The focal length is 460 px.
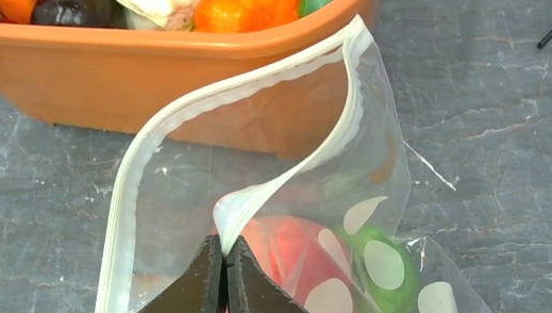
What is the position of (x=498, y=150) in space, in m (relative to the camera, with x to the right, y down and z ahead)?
(0.171, -0.003, 0.376)

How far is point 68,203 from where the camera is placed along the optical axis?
1.331ft

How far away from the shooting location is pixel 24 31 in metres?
0.273

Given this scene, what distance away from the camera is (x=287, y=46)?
0.800 ft

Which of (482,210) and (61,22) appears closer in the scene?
(61,22)

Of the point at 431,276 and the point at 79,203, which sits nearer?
the point at 431,276

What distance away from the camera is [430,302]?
32.2 cm

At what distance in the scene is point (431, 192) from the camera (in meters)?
0.366

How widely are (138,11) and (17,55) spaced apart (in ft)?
0.286

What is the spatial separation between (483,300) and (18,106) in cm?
41.9

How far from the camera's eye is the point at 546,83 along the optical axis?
0.400m

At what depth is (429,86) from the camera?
1.358 feet

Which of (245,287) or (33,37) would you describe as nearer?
(245,287)

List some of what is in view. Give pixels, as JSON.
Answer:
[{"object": "bag", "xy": [362, 154]}, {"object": "zipper", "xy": [233, 94]}]

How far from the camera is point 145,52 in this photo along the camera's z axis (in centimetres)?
26.2

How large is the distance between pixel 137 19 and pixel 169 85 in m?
0.060

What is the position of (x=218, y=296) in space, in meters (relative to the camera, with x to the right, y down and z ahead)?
(-0.013, 0.031, 0.099)
